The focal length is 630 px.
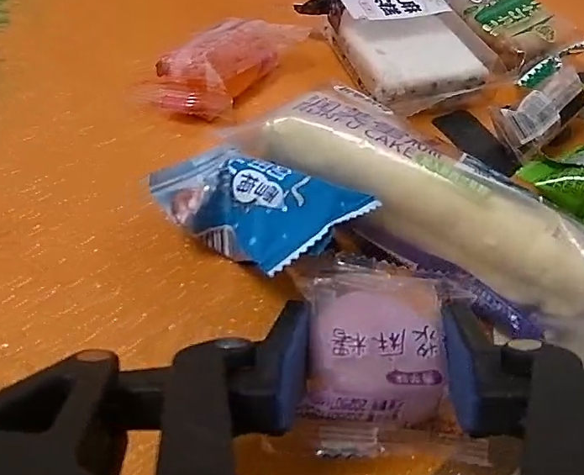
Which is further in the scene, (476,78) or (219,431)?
(476,78)

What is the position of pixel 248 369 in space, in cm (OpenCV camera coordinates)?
(-0.8, 2.4, 11.1)

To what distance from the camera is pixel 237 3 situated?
293mm

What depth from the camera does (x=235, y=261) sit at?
0.19 meters

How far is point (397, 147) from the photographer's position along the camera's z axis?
184mm

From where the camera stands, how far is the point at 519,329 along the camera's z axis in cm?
17.6

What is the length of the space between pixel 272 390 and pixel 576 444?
0.170 ft

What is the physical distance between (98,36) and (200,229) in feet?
0.44

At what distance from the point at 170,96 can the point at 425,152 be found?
3.91 inches

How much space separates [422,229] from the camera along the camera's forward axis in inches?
7.18

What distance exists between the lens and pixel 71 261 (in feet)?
0.61

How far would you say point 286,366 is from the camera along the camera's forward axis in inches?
4.63

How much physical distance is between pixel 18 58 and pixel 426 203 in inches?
7.30

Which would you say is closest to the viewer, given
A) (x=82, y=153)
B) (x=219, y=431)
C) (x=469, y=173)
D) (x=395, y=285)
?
(x=219, y=431)

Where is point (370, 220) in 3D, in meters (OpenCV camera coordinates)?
(0.023, -0.005, 0.188)

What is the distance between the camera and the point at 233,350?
110mm

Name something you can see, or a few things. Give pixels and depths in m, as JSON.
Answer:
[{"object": "purple mochi packet", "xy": [374, 363], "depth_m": 0.137}, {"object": "orange mat", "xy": [7, 195], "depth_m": 0.199}]

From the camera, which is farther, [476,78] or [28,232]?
[476,78]
